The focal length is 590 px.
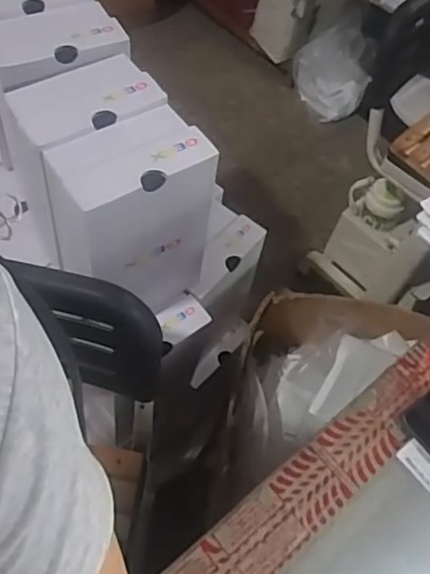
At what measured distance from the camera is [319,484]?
1.802 ft

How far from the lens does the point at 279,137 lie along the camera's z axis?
1668 mm

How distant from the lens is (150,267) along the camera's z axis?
2.397ft

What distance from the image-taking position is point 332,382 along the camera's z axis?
86.7cm

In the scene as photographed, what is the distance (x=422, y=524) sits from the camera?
0.544 meters

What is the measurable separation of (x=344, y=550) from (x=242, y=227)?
1.653 feet

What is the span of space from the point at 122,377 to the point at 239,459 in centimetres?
30.8

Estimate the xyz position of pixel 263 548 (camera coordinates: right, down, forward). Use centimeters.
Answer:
(4.1, 21.8, 51.6)

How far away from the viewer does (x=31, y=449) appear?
22.8cm

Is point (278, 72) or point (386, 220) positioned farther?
point (278, 72)

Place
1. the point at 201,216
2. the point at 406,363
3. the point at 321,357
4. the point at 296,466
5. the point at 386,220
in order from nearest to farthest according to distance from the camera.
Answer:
1. the point at 296,466
2. the point at 406,363
3. the point at 201,216
4. the point at 321,357
5. the point at 386,220

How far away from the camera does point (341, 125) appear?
1.772 m

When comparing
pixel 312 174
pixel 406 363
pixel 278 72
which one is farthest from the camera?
pixel 278 72

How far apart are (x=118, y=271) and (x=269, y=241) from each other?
0.911 m

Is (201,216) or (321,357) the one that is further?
(321,357)

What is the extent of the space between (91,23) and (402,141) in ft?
1.941

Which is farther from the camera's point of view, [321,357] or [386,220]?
[386,220]

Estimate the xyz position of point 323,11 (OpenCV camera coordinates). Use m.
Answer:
(0.302, -0.766, 1.608)

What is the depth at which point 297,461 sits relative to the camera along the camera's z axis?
1.824ft

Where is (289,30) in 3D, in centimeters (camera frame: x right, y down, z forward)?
(21.5, -74.1, 166.7)

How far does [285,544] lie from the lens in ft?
1.704

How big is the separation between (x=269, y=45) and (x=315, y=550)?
1569 millimetres

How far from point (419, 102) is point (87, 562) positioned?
163.5 cm
